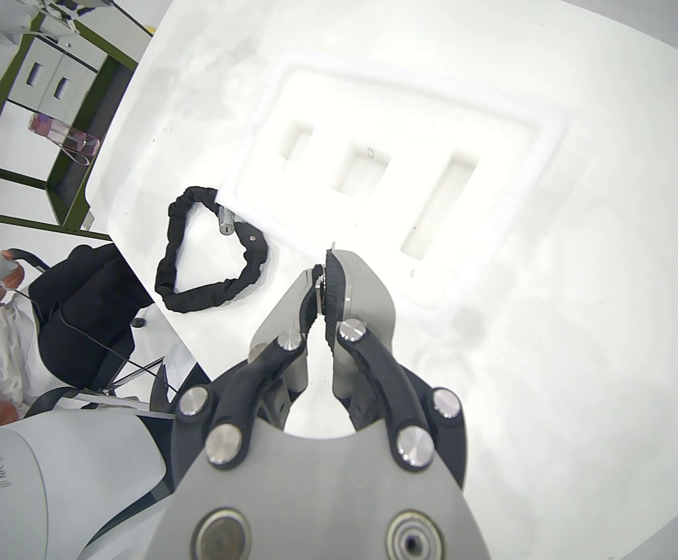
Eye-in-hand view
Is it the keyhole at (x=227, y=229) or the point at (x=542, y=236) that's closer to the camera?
In the depth comparison of the keyhole at (x=227, y=229) and the point at (x=542, y=236), the closer one is the point at (x=542, y=236).
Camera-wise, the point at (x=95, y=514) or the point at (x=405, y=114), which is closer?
Between the point at (x=95, y=514) and the point at (x=405, y=114), the one closer to the camera is the point at (x=405, y=114).
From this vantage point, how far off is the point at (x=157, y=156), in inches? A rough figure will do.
Looking through the camera, the point at (x=157, y=156) is about 18in away.
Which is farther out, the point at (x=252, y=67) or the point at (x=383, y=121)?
Seen from the camera, of the point at (x=252, y=67) and the point at (x=383, y=121) the further one is the point at (x=252, y=67).
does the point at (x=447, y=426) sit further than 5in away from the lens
No.
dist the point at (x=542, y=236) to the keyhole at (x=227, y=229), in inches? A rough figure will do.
As the crow flies, the point at (x=542, y=236) to the keyhole at (x=227, y=229) is 14in.
